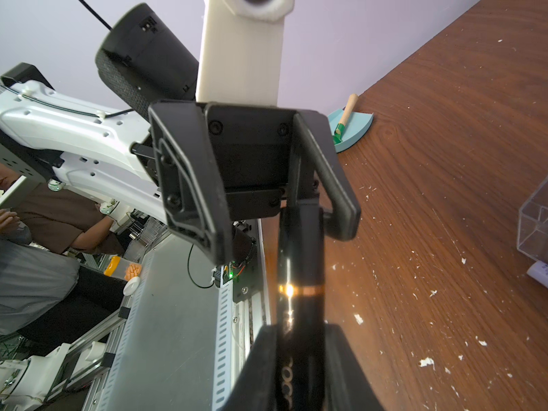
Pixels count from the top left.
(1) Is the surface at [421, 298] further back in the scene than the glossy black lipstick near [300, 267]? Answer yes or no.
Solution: yes
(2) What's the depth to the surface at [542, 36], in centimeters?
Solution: 35.2
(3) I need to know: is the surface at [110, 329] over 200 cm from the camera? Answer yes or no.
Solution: no
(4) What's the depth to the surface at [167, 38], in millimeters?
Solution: 179
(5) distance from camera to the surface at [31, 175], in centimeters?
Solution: 34.6
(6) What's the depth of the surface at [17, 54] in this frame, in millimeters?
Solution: 495
